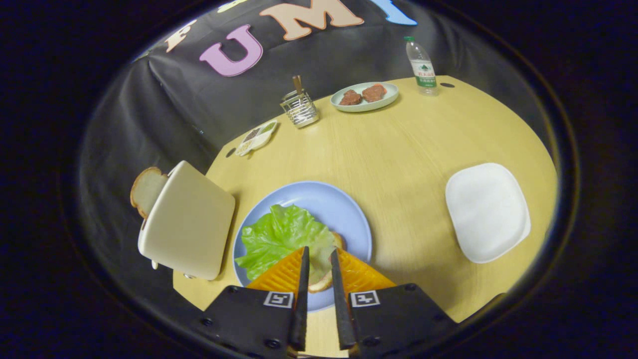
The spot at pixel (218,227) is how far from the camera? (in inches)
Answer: roughly 10.3 in
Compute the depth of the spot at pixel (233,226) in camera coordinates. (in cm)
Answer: roughly 31.4 cm
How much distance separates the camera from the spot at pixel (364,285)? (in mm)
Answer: roughly 83 mm
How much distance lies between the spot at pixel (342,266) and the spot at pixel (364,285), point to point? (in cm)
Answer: roughly 3.2 cm
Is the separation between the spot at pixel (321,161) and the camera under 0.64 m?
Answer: yes
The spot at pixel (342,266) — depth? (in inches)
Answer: roughly 4.4 in
